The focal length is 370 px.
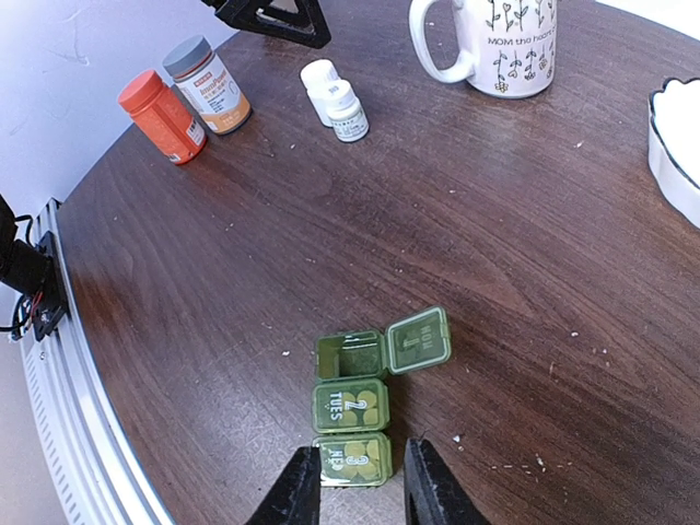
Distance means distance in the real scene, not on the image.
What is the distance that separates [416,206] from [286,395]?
15.8 cm

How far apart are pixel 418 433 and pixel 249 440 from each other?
109mm

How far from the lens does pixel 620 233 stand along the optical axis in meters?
0.203

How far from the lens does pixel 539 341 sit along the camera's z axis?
19.3 cm

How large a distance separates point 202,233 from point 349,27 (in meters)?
0.335

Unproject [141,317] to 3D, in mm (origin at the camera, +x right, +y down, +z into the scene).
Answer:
(-193, 53, 296)

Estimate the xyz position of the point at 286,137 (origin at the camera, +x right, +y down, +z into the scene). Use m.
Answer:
(-0.068, -0.120, 0.347)

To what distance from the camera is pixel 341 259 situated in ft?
0.853

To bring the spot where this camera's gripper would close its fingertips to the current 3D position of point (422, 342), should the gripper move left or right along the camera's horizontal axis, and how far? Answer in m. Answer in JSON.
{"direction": "right", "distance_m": 0.033}

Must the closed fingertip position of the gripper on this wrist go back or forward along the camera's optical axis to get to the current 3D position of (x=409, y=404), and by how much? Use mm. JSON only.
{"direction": "forward", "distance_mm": 108}

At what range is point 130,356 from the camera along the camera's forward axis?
0.280 m

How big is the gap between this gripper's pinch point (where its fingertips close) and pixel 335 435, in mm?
98

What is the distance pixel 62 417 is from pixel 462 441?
0.369 m

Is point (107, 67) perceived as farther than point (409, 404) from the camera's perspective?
Yes

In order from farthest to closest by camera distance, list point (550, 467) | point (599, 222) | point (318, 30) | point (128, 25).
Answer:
1. point (128, 25)
2. point (318, 30)
3. point (599, 222)
4. point (550, 467)

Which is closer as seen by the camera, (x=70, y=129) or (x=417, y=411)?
(x=417, y=411)

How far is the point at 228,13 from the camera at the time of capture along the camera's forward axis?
19.7cm

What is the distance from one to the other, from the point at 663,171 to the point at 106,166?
66.3cm

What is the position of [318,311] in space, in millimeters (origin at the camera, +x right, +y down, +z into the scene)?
(-24, 34, 246)

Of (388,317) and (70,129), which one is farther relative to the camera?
(70,129)

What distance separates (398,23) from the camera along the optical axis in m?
0.402

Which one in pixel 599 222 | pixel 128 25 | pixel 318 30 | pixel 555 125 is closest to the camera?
pixel 599 222

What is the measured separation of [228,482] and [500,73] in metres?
0.365

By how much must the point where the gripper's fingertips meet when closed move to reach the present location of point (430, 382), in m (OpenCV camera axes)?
(0.042, 0.016, 0.110)

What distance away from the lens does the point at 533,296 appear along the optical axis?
206 millimetres

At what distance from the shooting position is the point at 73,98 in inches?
18.06

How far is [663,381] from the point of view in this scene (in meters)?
0.155
